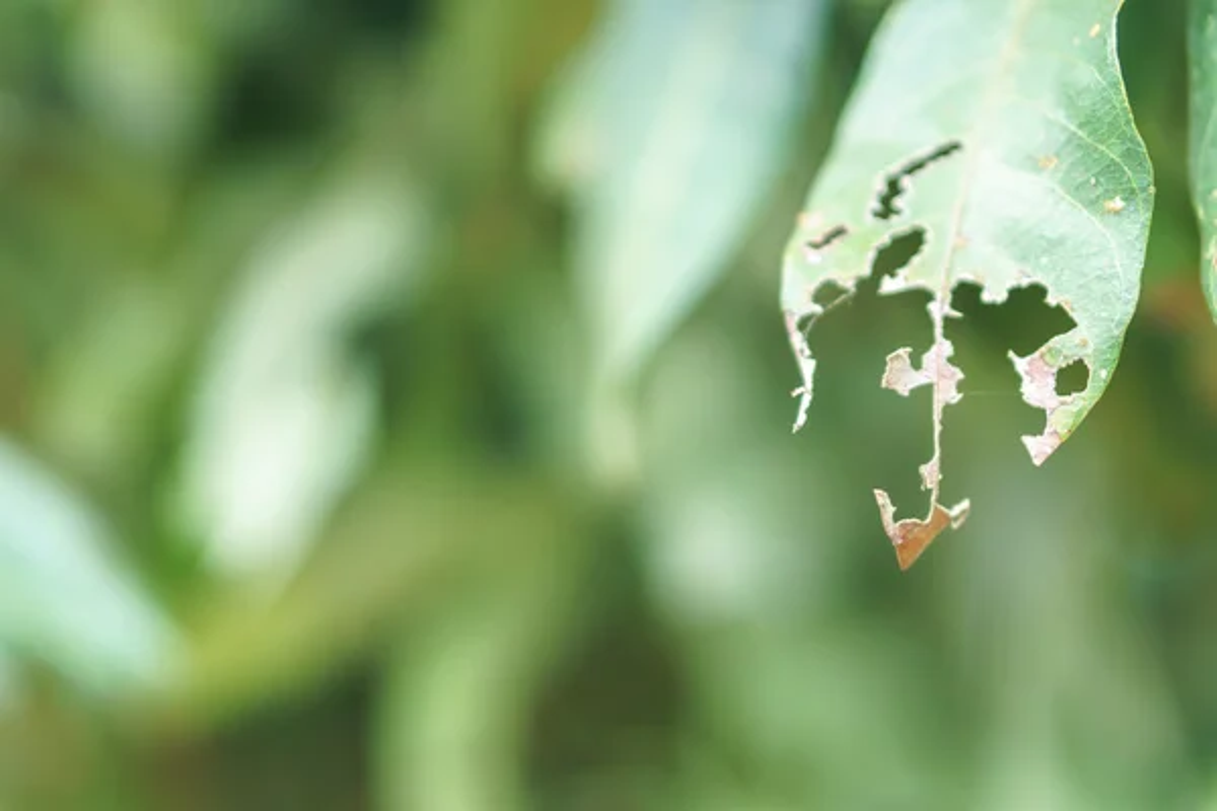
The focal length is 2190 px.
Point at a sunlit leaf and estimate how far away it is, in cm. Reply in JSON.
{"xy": [295, 376], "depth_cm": 56.7}
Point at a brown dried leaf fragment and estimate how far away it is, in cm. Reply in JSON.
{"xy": [917, 528], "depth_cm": 29.7}
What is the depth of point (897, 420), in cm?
61.7
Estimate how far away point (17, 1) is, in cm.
69.1
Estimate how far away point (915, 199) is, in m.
0.322
